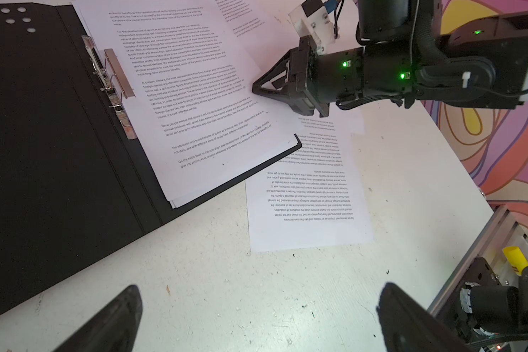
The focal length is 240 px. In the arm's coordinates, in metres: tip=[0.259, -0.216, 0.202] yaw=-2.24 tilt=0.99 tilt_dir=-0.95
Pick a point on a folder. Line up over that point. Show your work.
Folder: at (6, 120)
Spot straight below the gripper: (185, 297)
Error right in the picture ≈ -0.199 m
Error up in the picture ≈ 0.153 m
Picture right, in the arm's axes = (cos(yaw), sin(yaw)) = (cos(-2.24), sin(-2.24)) = (-0.620, -0.784)
Picture up, in the arm's axes = (-sin(yaw), cos(yaw)) = (0.784, -0.620)
Move = error right × picture right + error up × picture up = -0.199 × (-0.620, -0.784) + 0.153 × (0.784, -0.620) = (0.243, 0.061) m
New position = tip + move = (0.259, -0.216) + (0.243, 0.061) = (0.502, -0.155) m
Length of the move = √(0.243² + 0.061²) = 0.251 m
Lined up before the move (within 0.02 m)? 0.251 ≥ 0.02, so no
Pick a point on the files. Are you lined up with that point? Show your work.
Files: at (191, 84)
Spot straight below the gripper: (185, 297)
Error right in the picture ≈ -0.024 m, after correcting for the viewing angle (in raw pixels, the point is right of the landing spot)
Error up in the picture ≈ 0.260 m
Picture right, in the arm's axes = (cos(yaw), sin(yaw)) = (cos(-2.24), sin(-2.24)) = (-0.620, -0.784)
Picture up, in the arm's axes = (-sin(yaw), cos(yaw)) = (0.784, -0.620)
Move = error right × picture right + error up × picture up = -0.024 × (-0.620, -0.784) + 0.260 × (0.784, -0.620) = (0.219, -0.142) m
New position = tip + move = (0.259, -0.216) + (0.219, -0.142) = (0.478, -0.358) m
Length of the move = √(0.219² + (-0.142)²) = 0.261 m
Lined up (within 0.02 m)? 0.261 ≥ 0.02, so no
